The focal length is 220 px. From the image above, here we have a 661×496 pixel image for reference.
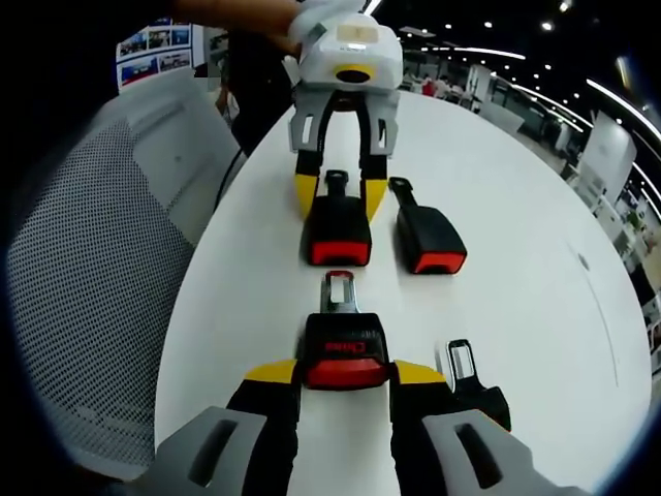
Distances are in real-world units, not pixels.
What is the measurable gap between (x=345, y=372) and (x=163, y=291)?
0.782 ft

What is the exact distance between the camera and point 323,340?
4.54 inches

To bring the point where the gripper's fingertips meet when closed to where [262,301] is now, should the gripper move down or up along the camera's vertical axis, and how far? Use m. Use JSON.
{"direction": "up", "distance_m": 0.027}

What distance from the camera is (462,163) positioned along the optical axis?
0.361 m

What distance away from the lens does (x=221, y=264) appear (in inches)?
7.21

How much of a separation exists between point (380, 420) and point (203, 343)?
0.450 feet

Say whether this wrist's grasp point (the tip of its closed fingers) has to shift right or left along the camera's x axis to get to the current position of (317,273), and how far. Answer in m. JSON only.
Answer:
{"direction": "left", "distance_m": 0.021}

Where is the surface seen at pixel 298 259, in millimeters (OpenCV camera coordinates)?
(-34, 3, 191)

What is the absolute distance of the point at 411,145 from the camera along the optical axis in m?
0.389

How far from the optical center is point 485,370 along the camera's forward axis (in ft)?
0.423

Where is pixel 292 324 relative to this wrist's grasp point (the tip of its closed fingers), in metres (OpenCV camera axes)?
(-0.037, -0.012, 0.027)

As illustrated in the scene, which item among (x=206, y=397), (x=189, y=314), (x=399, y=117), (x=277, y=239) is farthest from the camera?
(x=399, y=117)

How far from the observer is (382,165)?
18.8 centimetres

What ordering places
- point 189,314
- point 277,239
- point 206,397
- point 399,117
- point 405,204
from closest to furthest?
point 206,397 → point 189,314 → point 277,239 → point 405,204 → point 399,117

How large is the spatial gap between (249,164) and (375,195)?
0.220m

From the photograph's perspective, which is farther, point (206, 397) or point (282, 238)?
point (282, 238)

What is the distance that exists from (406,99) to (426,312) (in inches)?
42.78

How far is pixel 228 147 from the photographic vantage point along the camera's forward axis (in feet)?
0.934

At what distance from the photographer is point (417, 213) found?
0.649 feet

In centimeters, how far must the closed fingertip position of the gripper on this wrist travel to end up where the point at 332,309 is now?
3.6

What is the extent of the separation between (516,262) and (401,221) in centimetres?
16.3

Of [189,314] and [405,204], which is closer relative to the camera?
[189,314]

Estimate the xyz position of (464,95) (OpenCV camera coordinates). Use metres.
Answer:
(3.033, -3.860, 3.536)

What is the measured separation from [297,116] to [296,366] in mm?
190

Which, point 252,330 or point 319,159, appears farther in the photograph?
point 319,159

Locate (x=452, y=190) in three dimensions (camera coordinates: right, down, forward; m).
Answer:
(0.172, -0.098, 0.285)

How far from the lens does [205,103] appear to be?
22.1 cm
